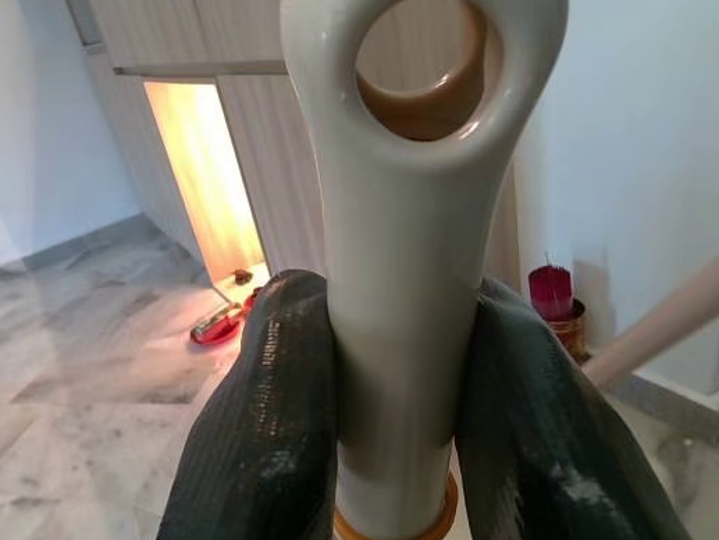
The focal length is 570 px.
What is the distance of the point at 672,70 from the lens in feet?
2.676

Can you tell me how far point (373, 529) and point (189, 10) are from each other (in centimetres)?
119.4

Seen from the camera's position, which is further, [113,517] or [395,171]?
[113,517]

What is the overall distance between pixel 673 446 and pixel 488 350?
43.77 inches

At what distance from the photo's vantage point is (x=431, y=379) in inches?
3.09

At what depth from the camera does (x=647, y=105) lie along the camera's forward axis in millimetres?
858

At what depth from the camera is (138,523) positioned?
107.7cm

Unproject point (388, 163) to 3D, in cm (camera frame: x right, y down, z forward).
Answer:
(0.3, -1.1, 6.0)

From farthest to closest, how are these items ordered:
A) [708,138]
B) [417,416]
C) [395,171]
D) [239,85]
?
[239,85] > [708,138] > [417,416] > [395,171]

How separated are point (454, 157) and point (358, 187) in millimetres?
11

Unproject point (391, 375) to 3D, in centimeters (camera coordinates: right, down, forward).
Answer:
(0.4, 1.4, 7.7)

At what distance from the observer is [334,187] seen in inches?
2.59

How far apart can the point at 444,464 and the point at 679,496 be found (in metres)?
1.022

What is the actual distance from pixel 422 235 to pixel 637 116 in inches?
37.13

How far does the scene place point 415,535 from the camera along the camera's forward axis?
0.104 m

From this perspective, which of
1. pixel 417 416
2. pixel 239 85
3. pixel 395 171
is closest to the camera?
pixel 395 171

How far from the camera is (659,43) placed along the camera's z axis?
0.814 metres

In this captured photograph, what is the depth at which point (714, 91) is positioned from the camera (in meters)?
0.789

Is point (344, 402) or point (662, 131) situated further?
point (662, 131)

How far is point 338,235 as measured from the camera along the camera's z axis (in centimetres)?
7.0

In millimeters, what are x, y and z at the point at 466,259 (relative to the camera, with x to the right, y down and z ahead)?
(13, -1, 70)

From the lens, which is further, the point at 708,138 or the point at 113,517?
the point at 113,517
